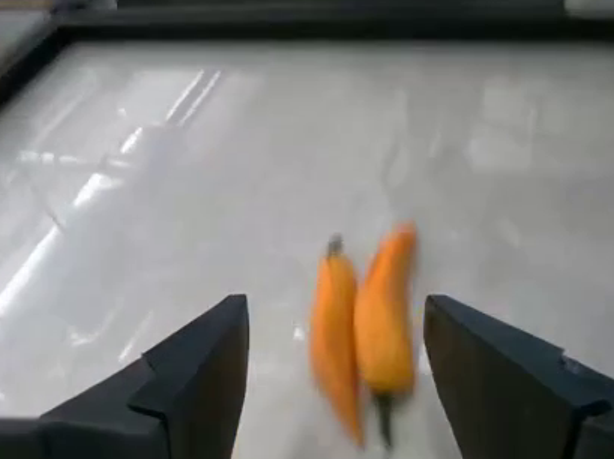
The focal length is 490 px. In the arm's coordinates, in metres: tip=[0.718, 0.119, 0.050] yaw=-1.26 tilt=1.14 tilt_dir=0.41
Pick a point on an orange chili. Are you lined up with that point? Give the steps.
Orange chili: pixel (361, 333)
Spot straight below the gripper: (353, 373)
Gap right in the picture: about 0.003 m
Gap up in the picture: about 0.010 m
Picture right, in the arm's axes = (cos(yaw), sin(yaw)) = (cos(-1.26), sin(-1.26)) = (0.306, -0.952)
Picture up, in the arm's axes = (-sin(yaw), cos(yaw)) = (0.952, 0.306)
Move = gap right * picture right + gap up * picture up = 0.003 * (0.306, -0.952) + 0.010 * (0.952, 0.306) = (0.010, 0.000) m
Target = tip + move = (0.718, 0.119) + (0.010, 0.000) = (0.728, 0.119) m
Distance to move = sqrt(0.010^2 + 0.000^2) = 0.010 m
Lined up (within 0.02 m)? 0.010 < 0.02, so yes
